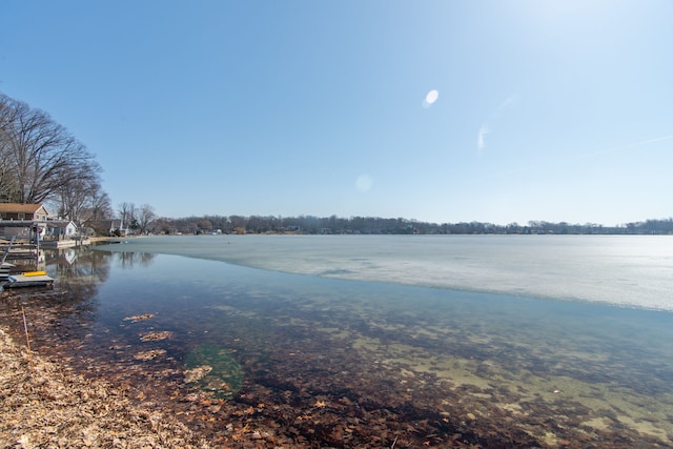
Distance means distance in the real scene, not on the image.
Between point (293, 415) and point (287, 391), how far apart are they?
62 cm

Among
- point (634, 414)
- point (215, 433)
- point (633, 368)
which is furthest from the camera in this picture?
point (633, 368)

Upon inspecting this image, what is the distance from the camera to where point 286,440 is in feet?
11.5

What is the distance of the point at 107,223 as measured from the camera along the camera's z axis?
257 feet

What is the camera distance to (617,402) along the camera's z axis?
178 inches

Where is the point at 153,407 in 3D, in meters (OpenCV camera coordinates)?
(-2.12, 2.12, 3.99)

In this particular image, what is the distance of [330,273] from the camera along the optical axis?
16.8m

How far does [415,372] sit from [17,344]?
686 cm

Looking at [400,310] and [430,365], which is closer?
[430,365]

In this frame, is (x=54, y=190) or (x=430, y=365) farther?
(x=54, y=190)

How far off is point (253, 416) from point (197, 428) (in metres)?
0.62

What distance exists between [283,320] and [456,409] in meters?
4.96

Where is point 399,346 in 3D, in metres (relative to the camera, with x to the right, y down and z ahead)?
(1.19, 2.32, 6.55)

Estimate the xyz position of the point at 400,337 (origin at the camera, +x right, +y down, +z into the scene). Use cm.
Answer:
(131, 232, 712)

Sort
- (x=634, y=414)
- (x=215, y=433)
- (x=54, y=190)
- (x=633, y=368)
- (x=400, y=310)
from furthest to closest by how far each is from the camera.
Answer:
(x=54, y=190)
(x=400, y=310)
(x=633, y=368)
(x=634, y=414)
(x=215, y=433)

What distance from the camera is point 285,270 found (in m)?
17.9

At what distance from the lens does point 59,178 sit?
39.2m

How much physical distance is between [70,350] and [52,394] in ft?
7.58

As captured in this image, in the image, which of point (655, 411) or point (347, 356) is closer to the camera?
point (655, 411)

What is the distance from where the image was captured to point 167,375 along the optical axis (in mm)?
4957

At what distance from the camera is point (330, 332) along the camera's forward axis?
7.36 m

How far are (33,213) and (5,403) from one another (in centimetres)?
4736

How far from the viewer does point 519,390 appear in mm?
4773
